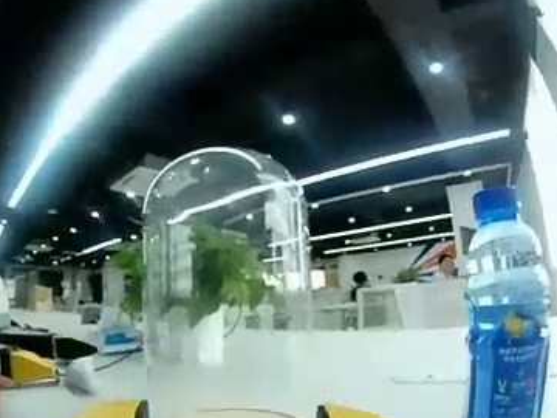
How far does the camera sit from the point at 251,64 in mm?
2722

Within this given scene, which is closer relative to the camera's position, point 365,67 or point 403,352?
point 403,352

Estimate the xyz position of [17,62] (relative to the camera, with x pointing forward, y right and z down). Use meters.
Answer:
(1.966, -2.171, -1.386)

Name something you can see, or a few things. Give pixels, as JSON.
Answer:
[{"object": "tall clear glass dome cover", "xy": [225, 273]}]

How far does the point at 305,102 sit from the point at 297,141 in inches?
25.32

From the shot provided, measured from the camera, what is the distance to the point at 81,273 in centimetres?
468.8

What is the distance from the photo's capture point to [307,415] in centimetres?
29.4

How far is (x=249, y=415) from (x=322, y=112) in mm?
3370

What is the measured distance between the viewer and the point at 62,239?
480.3cm

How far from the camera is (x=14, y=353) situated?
19.3 cm

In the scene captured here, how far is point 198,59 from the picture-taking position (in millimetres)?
2593

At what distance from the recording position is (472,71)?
2.763 metres

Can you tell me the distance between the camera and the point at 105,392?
37.8 centimetres

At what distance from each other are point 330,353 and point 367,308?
151.9 centimetres

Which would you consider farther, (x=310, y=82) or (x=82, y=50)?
(x=310, y=82)

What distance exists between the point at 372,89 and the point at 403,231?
349.7cm

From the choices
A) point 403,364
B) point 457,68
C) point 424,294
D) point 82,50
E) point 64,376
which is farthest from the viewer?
point 457,68

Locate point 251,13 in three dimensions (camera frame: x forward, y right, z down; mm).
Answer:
(2223, -156, -1535)
